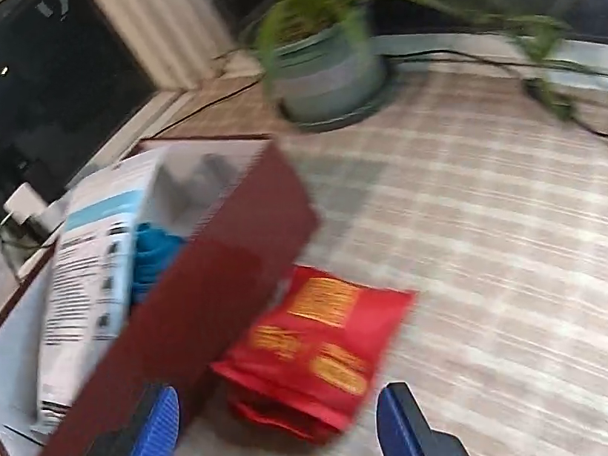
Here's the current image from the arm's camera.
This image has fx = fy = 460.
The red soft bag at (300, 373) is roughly 8.3 centimeters across.
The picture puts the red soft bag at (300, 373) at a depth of 27.4 centimeters.
